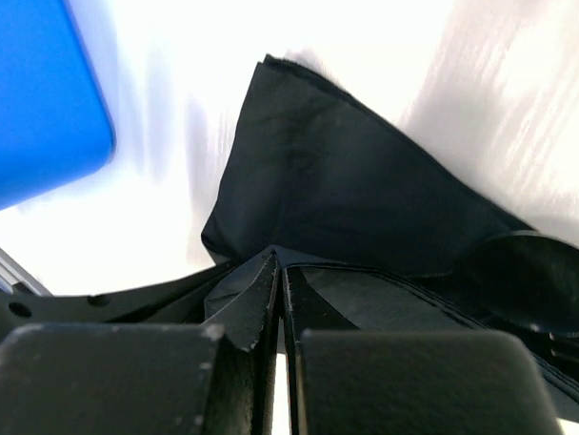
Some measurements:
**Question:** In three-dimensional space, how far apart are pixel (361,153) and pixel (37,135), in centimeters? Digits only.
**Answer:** 18.0

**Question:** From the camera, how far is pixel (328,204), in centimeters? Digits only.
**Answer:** 17.1

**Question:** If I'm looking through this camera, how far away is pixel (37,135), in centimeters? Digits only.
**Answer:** 20.6

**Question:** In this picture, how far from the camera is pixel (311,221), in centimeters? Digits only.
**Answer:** 18.1

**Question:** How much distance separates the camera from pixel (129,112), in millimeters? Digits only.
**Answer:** 234

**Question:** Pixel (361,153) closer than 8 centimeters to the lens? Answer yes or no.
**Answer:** no

